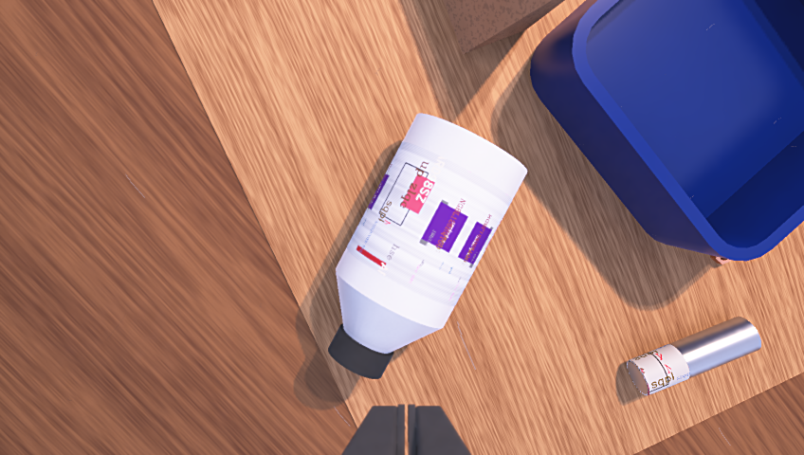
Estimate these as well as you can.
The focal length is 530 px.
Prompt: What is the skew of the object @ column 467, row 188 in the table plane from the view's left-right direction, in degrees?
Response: 62

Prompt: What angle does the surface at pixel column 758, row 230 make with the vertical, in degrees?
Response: 0

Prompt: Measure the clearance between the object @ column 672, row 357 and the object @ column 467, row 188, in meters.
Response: 0.116

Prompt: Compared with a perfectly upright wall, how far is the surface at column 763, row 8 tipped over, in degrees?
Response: 90

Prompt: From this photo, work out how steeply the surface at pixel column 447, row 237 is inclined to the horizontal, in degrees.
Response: 10

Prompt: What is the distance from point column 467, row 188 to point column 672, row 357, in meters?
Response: 0.165

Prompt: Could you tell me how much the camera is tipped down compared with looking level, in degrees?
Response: 81

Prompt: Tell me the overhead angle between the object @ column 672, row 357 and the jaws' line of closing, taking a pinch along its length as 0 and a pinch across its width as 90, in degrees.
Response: 20

